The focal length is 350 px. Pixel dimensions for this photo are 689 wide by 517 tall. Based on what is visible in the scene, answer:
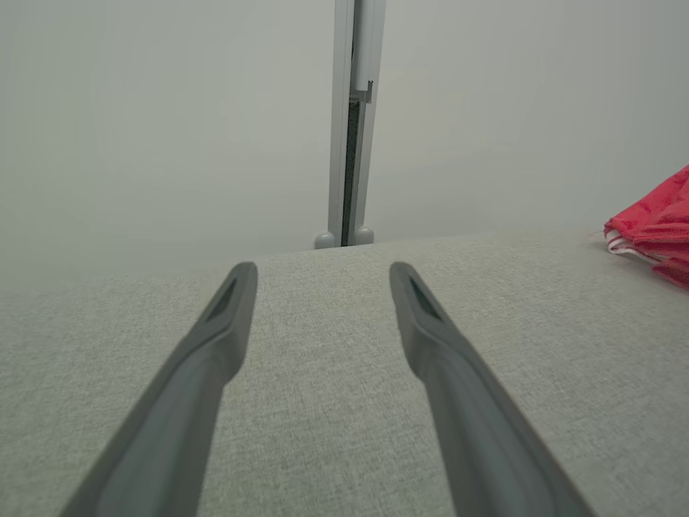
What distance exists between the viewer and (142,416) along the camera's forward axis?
6.0 centimetres

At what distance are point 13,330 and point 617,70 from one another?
3.297ft

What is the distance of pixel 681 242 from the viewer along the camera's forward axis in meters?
0.29

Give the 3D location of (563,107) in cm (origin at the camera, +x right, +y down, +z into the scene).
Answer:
(44.0, -30.4, 70.0)

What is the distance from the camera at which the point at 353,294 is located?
0.27 metres

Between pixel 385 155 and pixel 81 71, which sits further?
pixel 385 155

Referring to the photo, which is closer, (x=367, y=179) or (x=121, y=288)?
(x=121, y=288)

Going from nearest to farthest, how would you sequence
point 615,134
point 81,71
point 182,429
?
point 182,429 → point 81,71 → point 615,134

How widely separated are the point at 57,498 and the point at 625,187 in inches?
43.82

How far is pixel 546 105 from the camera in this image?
2.245ft

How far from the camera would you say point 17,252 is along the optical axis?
50.7cm

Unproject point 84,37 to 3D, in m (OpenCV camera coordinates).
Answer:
(-0.332, -0.282, 0.416)

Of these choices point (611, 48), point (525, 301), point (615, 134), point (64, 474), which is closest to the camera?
point (64, 474)

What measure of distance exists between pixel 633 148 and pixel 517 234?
26.50 inches

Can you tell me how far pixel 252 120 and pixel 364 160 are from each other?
20.8 centimetres

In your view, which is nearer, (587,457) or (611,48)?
(587,457)

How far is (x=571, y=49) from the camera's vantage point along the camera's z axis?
64.4 centimetres

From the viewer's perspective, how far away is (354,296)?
262mm

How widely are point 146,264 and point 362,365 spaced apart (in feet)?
1.68

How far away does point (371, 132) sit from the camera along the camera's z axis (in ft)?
2.00

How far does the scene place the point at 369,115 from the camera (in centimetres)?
59.5

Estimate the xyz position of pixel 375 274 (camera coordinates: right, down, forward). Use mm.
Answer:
(25, 13, 294)

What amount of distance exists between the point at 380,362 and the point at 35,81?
1.819 ft
